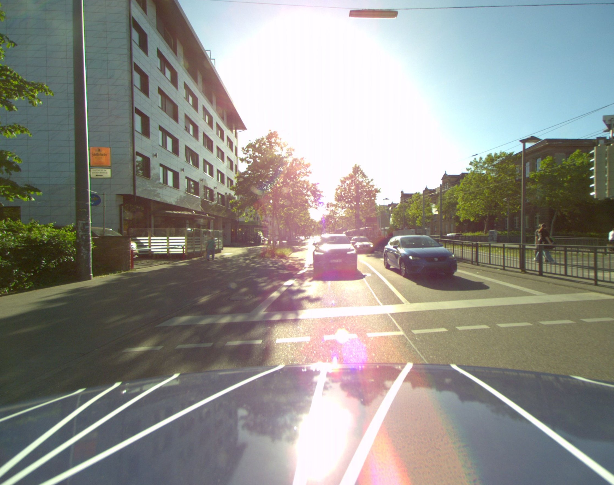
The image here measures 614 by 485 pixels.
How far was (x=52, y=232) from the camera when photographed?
35.5ft

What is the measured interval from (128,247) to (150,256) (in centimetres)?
584

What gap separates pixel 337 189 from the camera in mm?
42834

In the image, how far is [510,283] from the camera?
24.2 ft

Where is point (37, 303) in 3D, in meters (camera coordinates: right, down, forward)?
(-6.82, 1.54, 6.94)

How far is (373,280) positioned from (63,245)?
10.8m

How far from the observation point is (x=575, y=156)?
2610 centimetres

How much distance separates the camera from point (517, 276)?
8229 mm

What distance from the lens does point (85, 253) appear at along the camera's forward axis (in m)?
9.40

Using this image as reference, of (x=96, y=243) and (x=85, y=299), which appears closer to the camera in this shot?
(x=85, y=299)

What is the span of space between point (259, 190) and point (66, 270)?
16.1m

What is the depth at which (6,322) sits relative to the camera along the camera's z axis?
5481mm

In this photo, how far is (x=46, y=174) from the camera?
17.1 meters

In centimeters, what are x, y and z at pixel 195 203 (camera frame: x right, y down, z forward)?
(-1127, -396, 2631)

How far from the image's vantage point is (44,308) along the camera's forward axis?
6490mm

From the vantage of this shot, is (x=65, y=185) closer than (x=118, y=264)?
No

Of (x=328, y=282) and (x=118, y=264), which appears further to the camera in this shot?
(x=118, y=264)

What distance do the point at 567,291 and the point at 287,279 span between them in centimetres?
836

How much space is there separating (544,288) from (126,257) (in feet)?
50.7

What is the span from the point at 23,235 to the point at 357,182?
35933 millimetres

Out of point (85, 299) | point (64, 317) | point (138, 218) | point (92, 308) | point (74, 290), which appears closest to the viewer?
point (64, 317)

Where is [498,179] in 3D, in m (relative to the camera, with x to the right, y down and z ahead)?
(30.33, -9.95, 36.68)

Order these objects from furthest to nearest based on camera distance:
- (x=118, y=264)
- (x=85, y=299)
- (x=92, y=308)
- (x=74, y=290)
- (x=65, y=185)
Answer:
(x=65, y=185)
(x=118, y=264)
(x=74, y=290)
(x=85, y=299)
(x=92, y=308)
